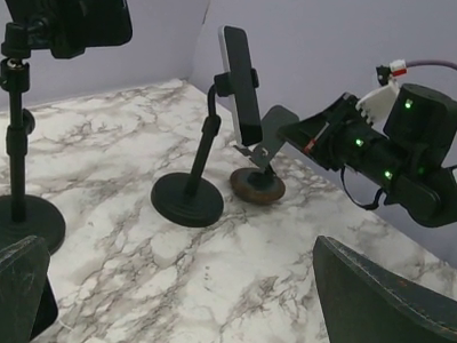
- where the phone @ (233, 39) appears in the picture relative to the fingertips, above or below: Above.
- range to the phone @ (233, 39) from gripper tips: 43.7 centimetres.
